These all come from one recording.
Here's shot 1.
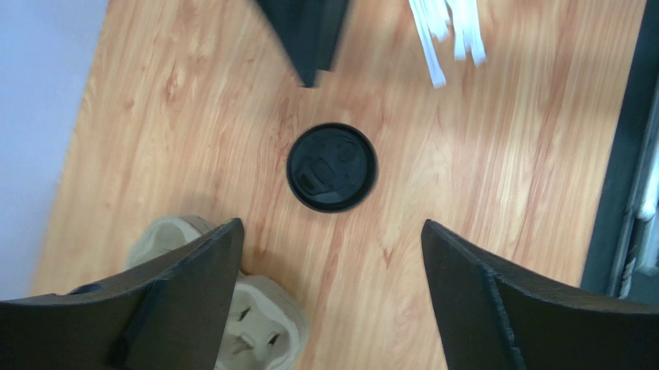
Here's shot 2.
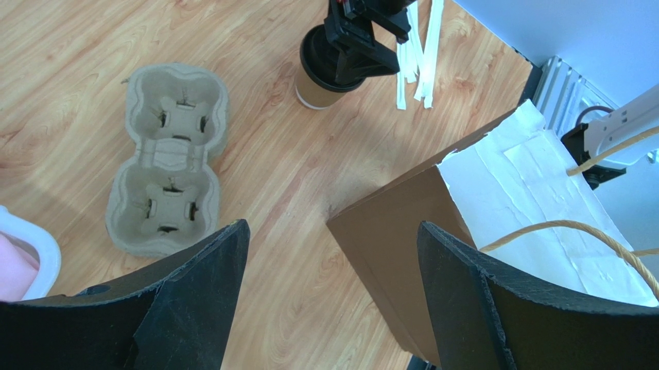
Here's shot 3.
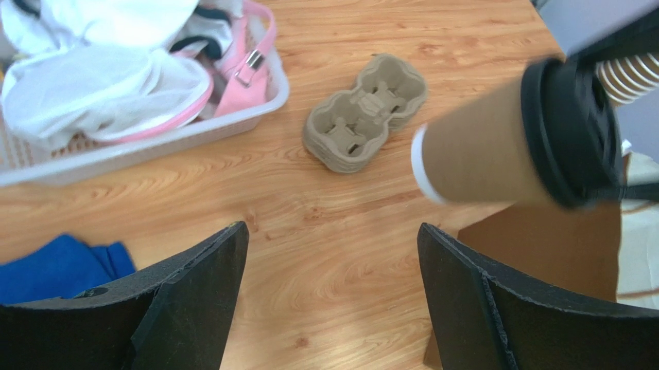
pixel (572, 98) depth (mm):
157
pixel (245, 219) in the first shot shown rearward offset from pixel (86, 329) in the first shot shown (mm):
379
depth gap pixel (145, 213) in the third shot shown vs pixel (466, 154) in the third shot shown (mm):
234
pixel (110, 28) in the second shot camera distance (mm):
442
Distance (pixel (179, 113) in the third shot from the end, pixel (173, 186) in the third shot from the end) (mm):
103
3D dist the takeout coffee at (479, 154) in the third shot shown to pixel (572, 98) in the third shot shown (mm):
51
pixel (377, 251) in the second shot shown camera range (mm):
370
